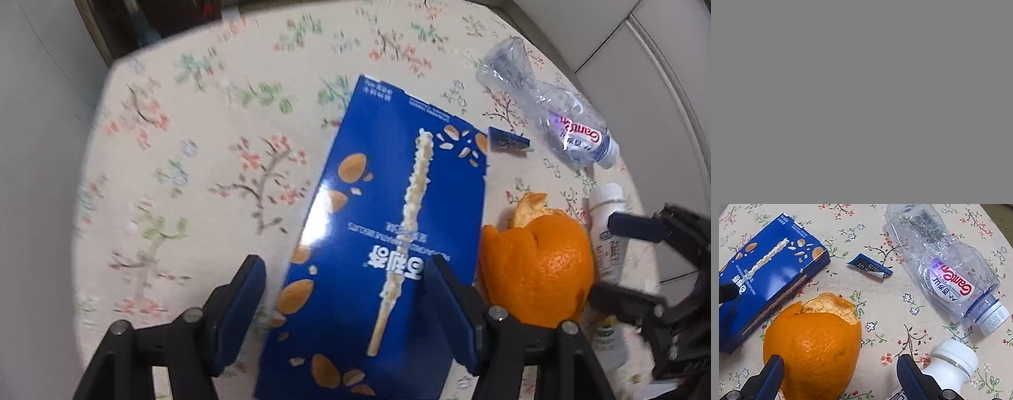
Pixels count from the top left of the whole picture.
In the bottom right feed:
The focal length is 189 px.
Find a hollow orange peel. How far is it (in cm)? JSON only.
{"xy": [815, 356], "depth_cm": 12.4}
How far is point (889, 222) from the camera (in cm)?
19.4
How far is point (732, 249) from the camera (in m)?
0.230
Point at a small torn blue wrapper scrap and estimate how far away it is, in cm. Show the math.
Pixel: (868, 270)
Edge pixels: (853, 258), (890, 276)
Size in the image = sqrt((890 - 853)**2 + (276 - 258)**2) = 41 px
True size ~ 4.3 cm
Distance from the camera = focal length * true size / size in the image = 189 * 4.3 / 41 = 19.8 cm
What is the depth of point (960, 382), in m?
0.106
